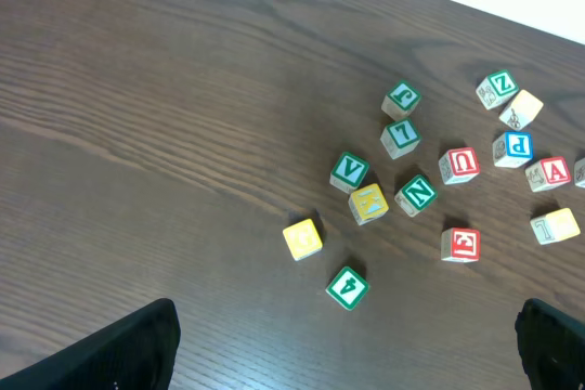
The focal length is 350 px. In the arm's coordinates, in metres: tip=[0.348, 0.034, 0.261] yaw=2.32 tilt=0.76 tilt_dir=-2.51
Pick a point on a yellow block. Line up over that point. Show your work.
Yellow block: pixel (304, 244)
Where the gripper would land: (313, 308)
Error right in the image: about -0.011 m
Error up in the image: about 0.058 m
Image right, in the arm's axes = (cos(yaw), sin(yaw)) = (cos(2.32), sin(2.32)) = (-0.681, 0.732)
Image up, in the arm's axes = (-sin(yaw), cos(yaw)) = (-0.732, -0.681)
Move = error right * image right + error up * image up = -0.011 * (-0.681, 0.732) + 0.058 * (-0.732, -0.681) = (-0.035, -0.048) m
Target = tip + move = (0.348, 0.034) + (-0.035, -0.048) = (0.313, -0.014) m
Length of the move = sqrt((-0.035)^2 + (-0.048)^2) = 0.059 m
Lined up before the move (within 0.02 m)? 0.059 >= 0.02, so no
